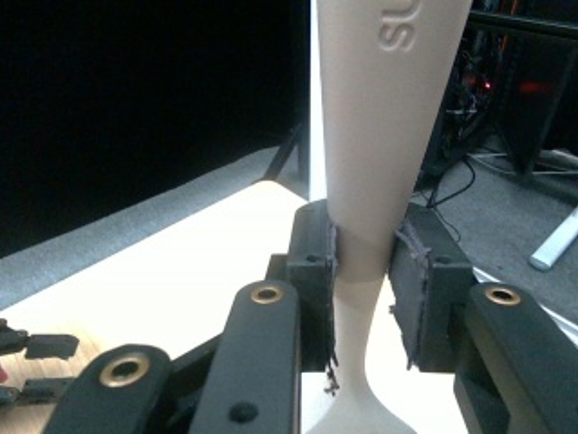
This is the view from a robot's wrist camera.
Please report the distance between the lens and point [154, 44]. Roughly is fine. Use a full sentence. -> The camera depth at point [154, 44] is 4 feet.
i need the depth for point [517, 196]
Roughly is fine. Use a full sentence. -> Point [517, 196] is at a depth of 5 feet.
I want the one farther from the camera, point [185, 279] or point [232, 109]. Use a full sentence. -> Between point [185, 279] and point [232, 109], the more distant from the lens is point [232, 109].
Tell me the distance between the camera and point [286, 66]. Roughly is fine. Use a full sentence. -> The z-distance from the camera to point [286, 66] is 6 feet.
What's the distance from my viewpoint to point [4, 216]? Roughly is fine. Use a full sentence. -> Point [4, 216] appears at a camera distance of 4 feet.
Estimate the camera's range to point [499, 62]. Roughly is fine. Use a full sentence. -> Looking through the camera, point [499, 62] is about 6 feet away.
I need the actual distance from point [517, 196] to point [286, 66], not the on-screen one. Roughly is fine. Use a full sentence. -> The direct distance between point [517, 196] and point [286, 66] works out to 4 feet.
